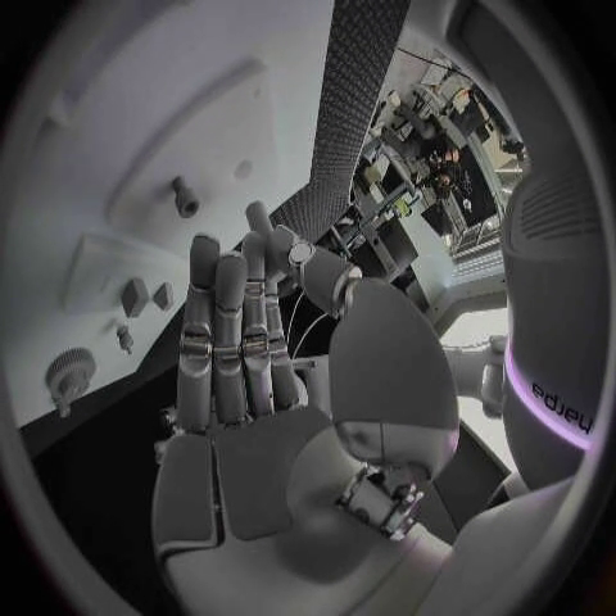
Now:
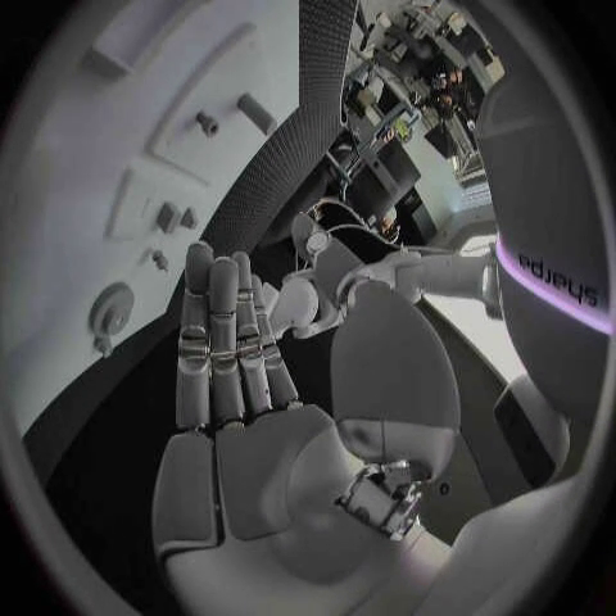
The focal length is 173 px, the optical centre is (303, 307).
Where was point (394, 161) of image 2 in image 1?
[393, 239]
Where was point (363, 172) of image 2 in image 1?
[363, 247]
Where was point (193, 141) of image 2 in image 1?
[164, 217]
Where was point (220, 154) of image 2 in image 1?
[205, 230]
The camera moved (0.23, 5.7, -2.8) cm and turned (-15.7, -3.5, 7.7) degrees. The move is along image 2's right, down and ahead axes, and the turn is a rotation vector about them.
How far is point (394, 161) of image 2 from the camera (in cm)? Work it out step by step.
In image 1: (393, 239)
Lens distortion: too large to triangulate
Estimated depth ≈ 90.9 cm
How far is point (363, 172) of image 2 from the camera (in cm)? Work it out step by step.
In image 1: (363, 247)
Lens distortion: too large to triangulate
Estimated depth ≈ 98.6 cm
